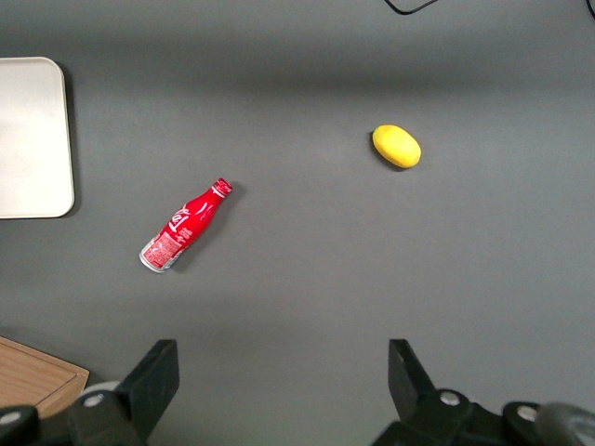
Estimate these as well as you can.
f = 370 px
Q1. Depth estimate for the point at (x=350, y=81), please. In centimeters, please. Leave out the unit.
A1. 57.2

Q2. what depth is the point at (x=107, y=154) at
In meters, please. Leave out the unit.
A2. 0.576

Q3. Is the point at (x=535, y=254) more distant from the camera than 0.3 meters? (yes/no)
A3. yes

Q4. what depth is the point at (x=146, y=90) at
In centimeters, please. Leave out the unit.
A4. 56.7

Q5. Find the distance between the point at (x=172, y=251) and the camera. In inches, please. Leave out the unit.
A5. 21.7

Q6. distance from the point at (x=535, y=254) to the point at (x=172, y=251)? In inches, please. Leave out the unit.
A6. 22.7

